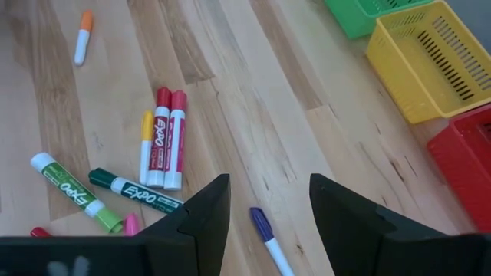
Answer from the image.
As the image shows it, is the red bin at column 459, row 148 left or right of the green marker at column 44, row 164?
right
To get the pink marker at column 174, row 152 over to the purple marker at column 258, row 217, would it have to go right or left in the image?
right
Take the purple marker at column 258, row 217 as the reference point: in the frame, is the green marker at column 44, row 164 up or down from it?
up
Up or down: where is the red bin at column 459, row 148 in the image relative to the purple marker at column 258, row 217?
up
